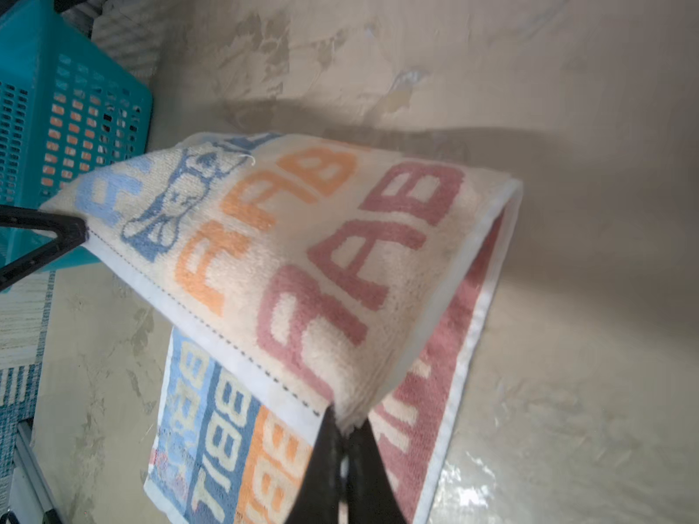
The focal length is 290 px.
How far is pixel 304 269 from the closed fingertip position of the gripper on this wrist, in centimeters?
5.3

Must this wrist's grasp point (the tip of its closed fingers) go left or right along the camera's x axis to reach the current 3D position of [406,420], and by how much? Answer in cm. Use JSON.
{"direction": "right", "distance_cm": 3.6}

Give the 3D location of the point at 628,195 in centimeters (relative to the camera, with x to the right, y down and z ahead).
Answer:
(12.2, -2.7, 13.1)

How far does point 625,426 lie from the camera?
12.8 cm

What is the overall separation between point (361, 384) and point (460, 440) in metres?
0.11

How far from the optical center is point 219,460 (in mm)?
259

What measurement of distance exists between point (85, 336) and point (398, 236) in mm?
514

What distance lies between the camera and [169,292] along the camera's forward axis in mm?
140

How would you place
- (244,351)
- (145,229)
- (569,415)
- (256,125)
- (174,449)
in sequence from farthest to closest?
1. (174,449)
2. (256,125)
3. (145,229)
4. (569,415)
5. (244,351)

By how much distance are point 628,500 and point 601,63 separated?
18.0cm

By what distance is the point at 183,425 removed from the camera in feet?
0.94

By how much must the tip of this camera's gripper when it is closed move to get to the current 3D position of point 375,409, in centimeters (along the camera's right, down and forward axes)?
(1.9, 3.7, 9.1)

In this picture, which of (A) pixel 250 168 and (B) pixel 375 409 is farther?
(B) pixel 375 409

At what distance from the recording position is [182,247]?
143mm

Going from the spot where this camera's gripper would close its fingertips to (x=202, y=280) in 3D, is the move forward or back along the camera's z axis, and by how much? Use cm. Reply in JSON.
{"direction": "forward", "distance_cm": 3.6}

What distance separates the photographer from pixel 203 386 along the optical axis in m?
0.28

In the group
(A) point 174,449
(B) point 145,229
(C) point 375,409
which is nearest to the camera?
(B) point 145,229

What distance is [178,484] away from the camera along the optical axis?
287mm

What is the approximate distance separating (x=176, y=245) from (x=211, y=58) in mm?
247

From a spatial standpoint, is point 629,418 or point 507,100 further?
point 507,100

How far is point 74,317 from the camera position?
1.467 feet

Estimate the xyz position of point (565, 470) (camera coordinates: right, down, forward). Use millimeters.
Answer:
(99, 89, 137)

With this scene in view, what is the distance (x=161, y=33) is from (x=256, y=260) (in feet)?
1.31

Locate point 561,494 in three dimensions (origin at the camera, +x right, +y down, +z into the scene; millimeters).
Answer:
(97, 100, 138)

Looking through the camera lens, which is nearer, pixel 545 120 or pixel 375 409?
pixel 545 120

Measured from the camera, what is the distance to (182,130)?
31.7 centimetres

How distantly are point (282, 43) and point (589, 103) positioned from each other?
0.737 feet
